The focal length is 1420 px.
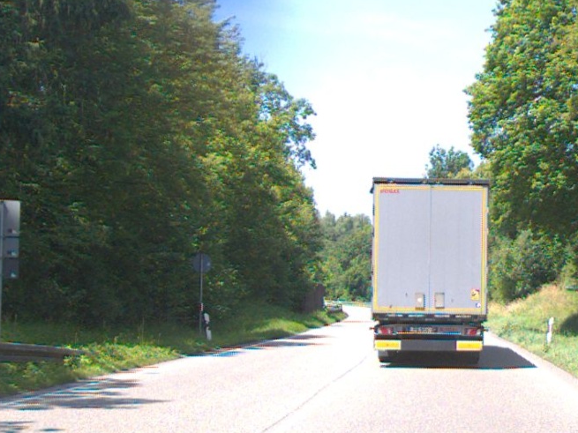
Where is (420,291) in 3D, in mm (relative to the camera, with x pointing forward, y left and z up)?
(30316, -2787, -1522)

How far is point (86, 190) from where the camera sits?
43.2m

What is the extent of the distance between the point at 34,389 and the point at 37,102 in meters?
16.4

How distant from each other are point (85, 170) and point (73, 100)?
7.07 feet

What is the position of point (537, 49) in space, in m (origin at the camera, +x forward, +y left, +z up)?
(55.26, -9.68, 6.23)

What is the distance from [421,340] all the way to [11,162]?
39.8 ft

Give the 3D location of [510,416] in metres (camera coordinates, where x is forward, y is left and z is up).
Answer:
(18.88, -2.95, -2.56)

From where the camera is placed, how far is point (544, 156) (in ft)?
180

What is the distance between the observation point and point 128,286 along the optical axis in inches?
1952

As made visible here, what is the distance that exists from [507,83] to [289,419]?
4094 centimetres

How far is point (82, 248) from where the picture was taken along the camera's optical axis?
124ft

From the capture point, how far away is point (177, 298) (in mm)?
58285

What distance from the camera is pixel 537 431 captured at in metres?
16.7

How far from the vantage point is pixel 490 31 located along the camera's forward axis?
5884 centimetres

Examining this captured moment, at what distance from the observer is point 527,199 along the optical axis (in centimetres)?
5724

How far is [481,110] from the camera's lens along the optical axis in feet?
198

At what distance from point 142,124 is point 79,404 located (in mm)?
24098
